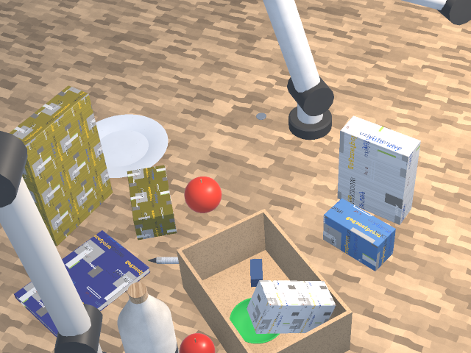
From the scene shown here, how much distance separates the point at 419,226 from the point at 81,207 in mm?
736

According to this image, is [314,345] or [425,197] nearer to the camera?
[314,345]

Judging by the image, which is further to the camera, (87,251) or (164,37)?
(164,37)

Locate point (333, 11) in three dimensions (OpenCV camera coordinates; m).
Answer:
(0.287, -0.483, 2.295)

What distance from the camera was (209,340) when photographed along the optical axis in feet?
4.76

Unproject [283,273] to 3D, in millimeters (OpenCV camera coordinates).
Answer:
(99, 199, 1613)

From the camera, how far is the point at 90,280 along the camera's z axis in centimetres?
161.6

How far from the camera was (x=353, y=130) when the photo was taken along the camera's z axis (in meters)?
1.61

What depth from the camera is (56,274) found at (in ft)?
3.98

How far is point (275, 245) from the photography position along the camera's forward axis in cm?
159.3

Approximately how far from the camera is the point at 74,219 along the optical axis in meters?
1.73

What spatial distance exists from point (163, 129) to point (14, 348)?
666mm

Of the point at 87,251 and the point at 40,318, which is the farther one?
the point at 87,251

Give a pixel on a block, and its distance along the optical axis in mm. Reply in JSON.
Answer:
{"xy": [255, 271], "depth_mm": 1589}

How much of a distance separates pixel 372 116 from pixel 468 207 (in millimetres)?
363

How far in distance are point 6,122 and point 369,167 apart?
0.96m

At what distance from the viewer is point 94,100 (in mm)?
2066

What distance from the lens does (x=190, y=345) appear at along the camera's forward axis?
1.44 m
